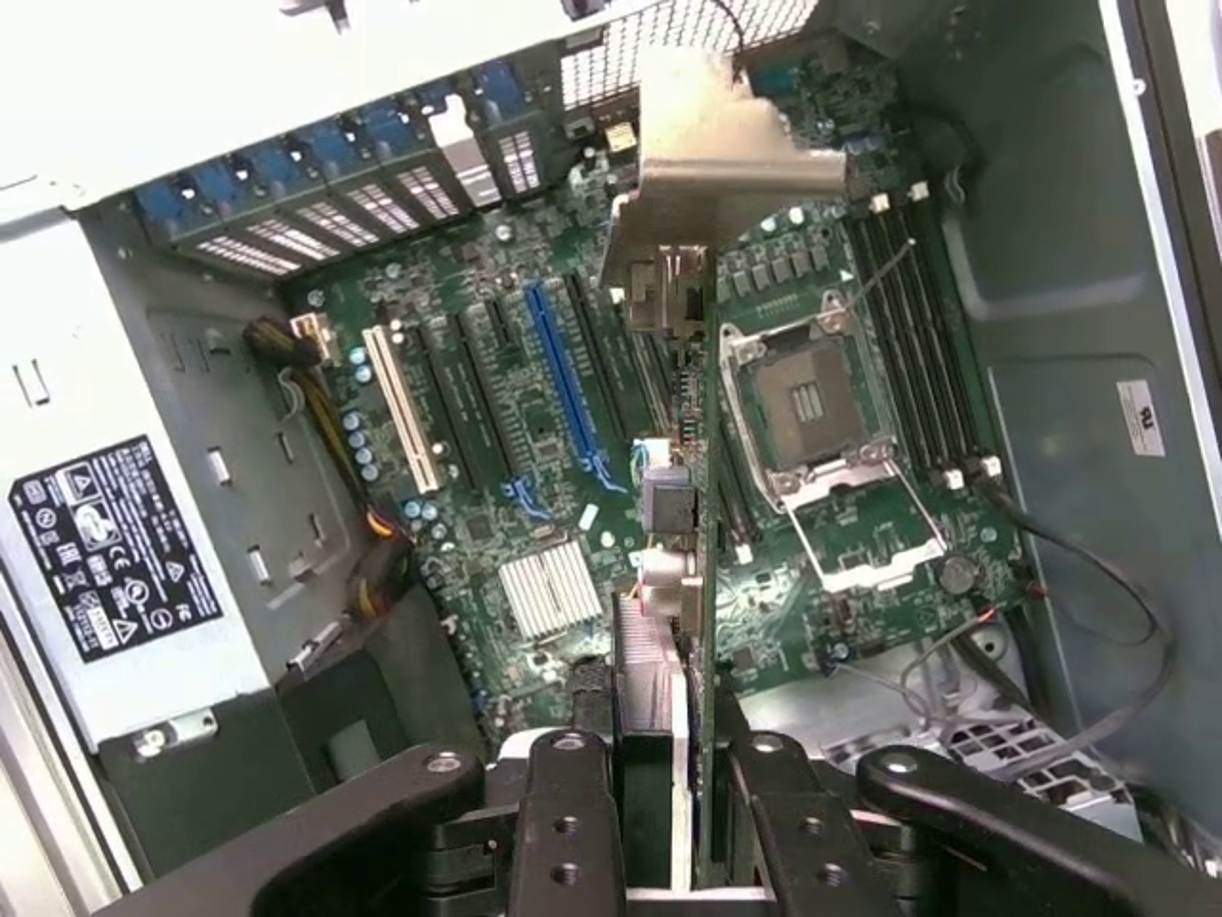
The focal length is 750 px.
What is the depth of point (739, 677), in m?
0.409
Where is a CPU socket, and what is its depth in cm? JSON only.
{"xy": [799, 381], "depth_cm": 38.8}
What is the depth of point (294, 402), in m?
0.338
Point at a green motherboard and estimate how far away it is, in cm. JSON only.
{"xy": [478, 300], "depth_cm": 38.1}
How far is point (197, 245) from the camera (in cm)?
28.3
